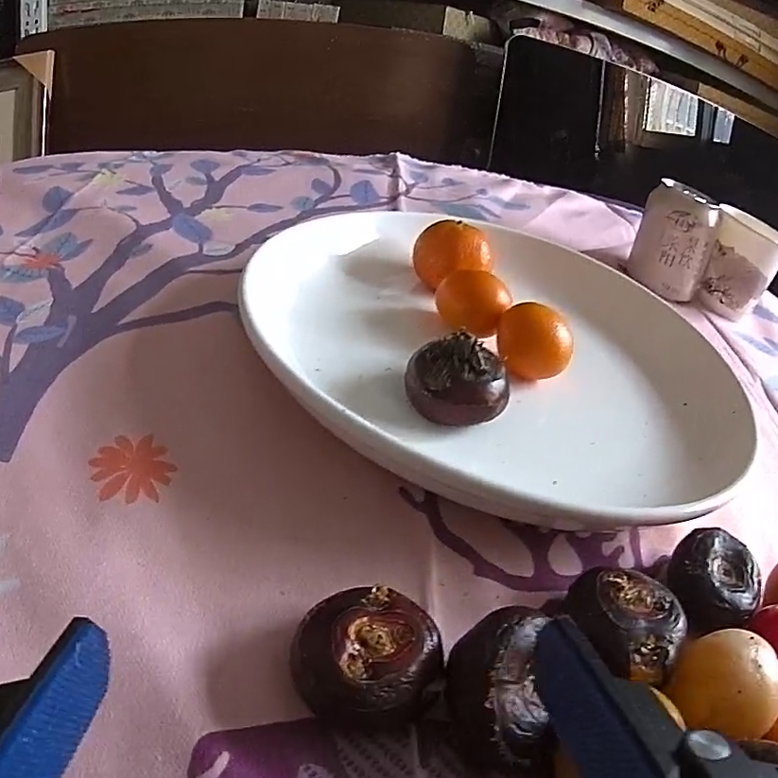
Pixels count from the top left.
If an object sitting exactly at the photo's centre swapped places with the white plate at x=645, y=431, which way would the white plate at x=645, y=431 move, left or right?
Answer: left
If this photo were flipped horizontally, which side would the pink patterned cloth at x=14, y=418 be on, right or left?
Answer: right
